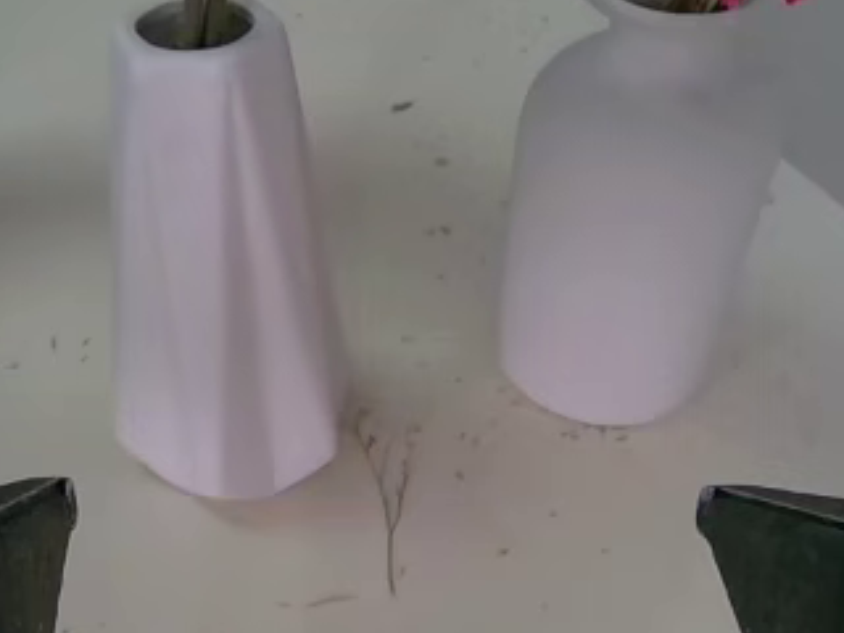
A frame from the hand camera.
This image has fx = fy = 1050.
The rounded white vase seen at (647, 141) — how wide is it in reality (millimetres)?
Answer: Approximately 73 mm.
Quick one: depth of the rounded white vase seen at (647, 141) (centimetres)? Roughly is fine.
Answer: Approximately 29 cm.
